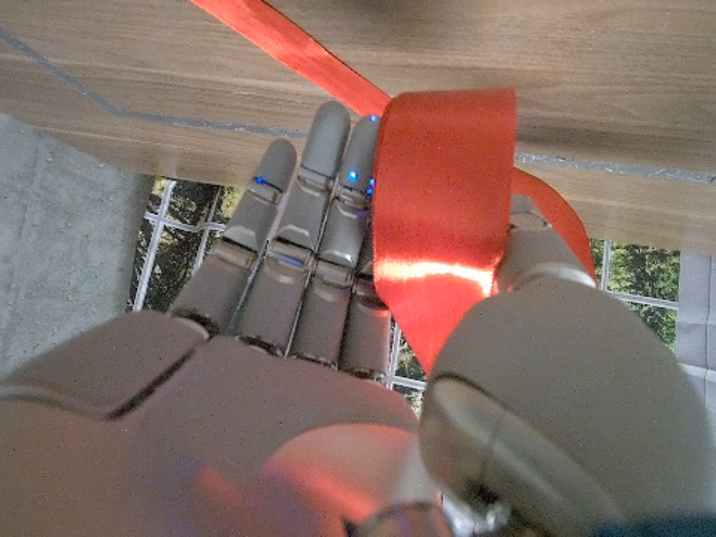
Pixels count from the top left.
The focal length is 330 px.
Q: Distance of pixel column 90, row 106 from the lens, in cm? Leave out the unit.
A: 40.6
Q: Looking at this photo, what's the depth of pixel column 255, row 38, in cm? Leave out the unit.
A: 24.0
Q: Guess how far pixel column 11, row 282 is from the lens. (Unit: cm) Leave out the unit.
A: 51.9
